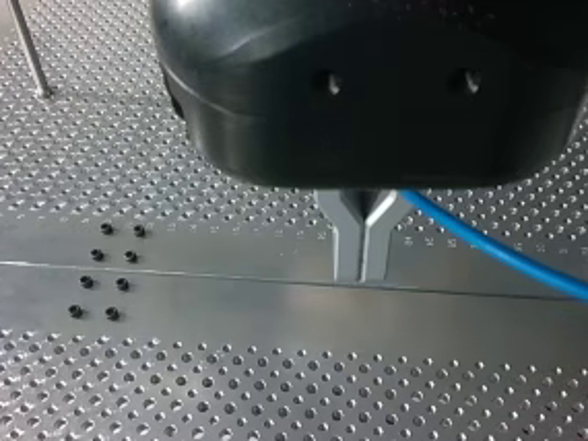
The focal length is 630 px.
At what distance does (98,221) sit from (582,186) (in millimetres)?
471

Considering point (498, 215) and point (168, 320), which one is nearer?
point (168, 320)

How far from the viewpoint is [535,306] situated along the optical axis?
0.523m

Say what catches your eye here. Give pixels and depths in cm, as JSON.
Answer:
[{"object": "post", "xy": [23, 31], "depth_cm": 65.7}]

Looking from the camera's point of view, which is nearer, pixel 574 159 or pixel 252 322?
pixel 252 322

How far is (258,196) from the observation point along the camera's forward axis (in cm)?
61.0

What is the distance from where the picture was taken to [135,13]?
828 millimetres

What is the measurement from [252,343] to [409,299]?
0.138m

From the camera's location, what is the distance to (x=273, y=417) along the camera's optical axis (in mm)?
460

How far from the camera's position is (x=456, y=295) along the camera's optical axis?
20.92 inches

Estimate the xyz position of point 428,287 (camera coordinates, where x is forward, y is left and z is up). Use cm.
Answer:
(53.7, -11.6, -5.8)

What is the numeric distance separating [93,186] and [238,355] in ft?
0.791

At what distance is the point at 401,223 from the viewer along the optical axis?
23.13 inches

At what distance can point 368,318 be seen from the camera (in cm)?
51.6

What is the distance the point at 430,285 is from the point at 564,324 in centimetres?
11.3

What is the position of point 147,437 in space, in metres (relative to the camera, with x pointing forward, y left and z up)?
(0.451, 0.105, -0.156)

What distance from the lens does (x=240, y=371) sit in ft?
1.589

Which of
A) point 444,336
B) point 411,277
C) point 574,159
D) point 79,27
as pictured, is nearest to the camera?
point 444,336
